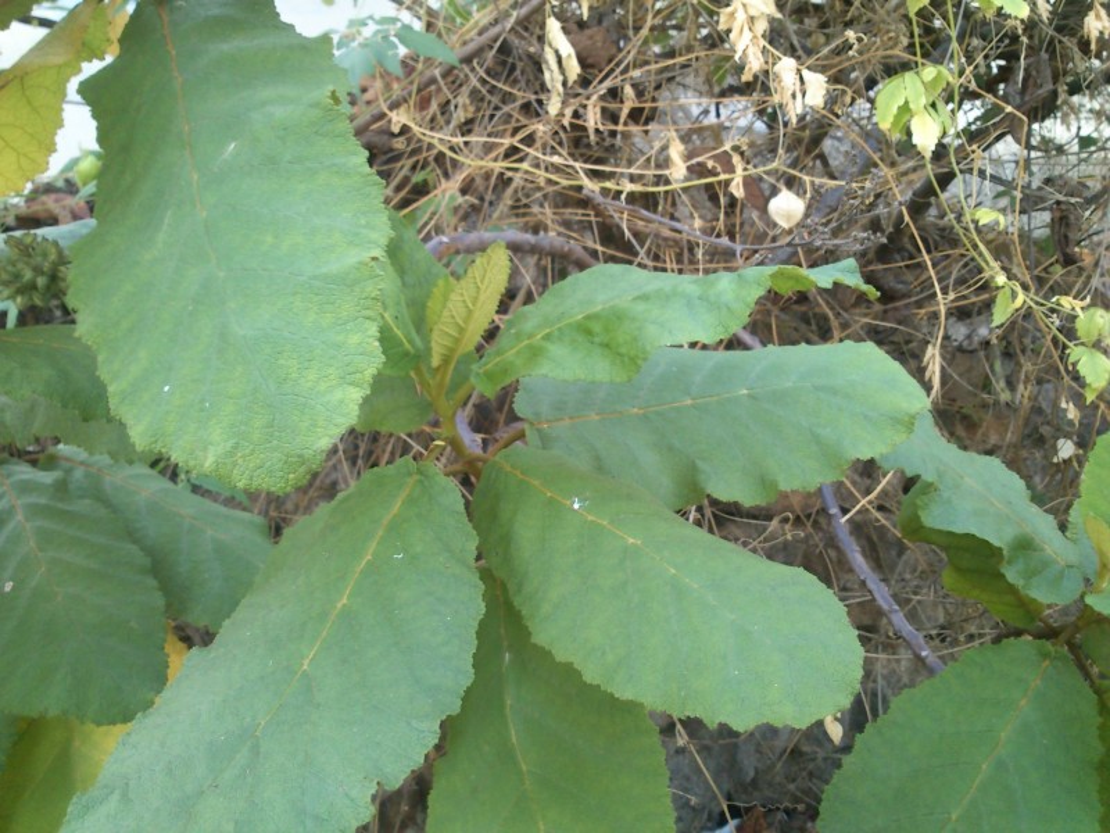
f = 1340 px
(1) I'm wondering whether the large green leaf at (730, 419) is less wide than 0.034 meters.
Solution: no
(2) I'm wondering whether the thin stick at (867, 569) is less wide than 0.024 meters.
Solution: yes
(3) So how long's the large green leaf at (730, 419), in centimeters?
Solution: Around 22.1 centimeters, longest side.
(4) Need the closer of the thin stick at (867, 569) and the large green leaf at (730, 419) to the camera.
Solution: That's the large green leaf.
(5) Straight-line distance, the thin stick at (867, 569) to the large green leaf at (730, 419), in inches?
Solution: The distance is about 9.4 inches.
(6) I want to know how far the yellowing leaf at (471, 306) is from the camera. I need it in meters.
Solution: Somewhere near 0.703 meters.
